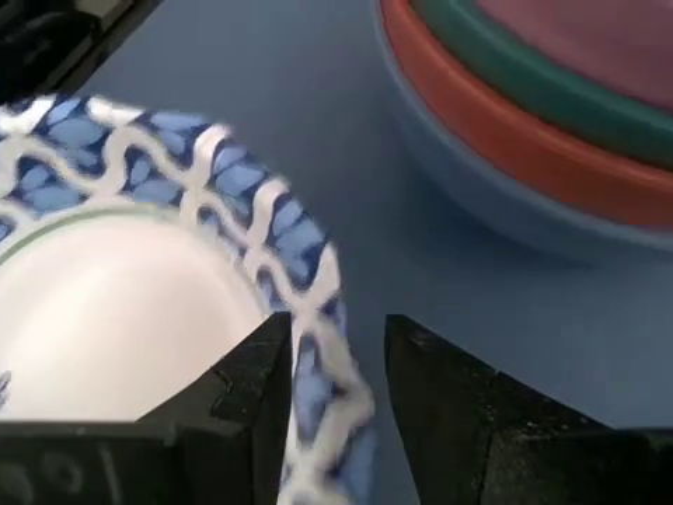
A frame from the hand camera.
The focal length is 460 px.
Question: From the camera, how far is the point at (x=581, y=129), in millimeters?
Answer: 95

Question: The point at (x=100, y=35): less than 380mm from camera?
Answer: Yes.

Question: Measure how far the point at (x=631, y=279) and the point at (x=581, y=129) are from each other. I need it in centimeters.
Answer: 10.8

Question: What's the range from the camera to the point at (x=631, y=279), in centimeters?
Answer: 17.8

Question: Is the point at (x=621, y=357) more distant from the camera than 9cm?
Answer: Yes.

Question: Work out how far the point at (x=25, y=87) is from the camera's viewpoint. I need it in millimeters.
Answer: 184

